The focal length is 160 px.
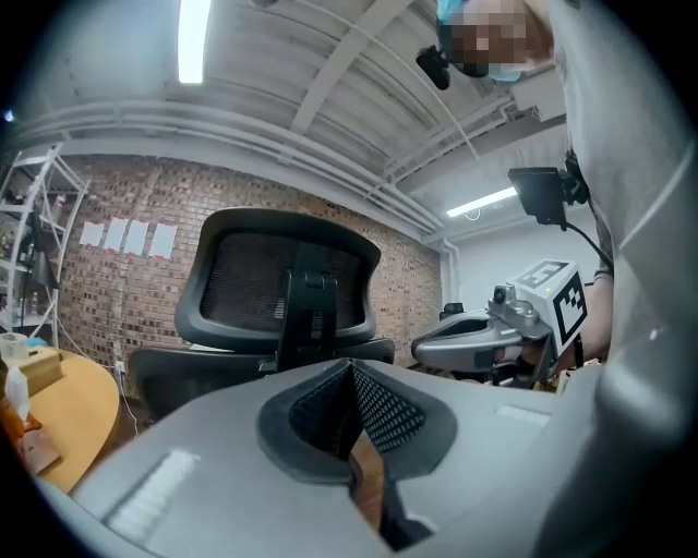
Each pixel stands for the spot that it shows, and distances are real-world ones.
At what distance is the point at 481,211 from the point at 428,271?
1.474m

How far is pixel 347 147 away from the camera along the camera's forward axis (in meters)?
1.699

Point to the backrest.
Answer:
(280,284)

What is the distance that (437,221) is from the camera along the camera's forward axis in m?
2.549

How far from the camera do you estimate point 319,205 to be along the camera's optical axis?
73.29 inches

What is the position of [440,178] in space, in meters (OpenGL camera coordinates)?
(1.187, 1.307, -1.778)

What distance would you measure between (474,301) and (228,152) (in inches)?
170.78

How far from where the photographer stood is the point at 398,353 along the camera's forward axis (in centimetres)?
235.7

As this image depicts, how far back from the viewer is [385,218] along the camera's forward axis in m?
2.480

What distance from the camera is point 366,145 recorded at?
1667 mm

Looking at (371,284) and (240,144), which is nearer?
(240,144)

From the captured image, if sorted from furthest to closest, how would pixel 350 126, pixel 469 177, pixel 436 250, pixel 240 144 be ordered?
pixel 436 250 > pixel 469 177 > pixel 350 126 > pixel 240 144

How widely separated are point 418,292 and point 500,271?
1589mm

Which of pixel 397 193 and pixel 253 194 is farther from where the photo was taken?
pixel 397 193

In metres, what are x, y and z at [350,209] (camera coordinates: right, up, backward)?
(0.031, 0.938, -2.134)

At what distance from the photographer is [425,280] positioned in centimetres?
300.4

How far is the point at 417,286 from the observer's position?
2.798 metres

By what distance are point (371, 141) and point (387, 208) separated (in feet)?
3.090
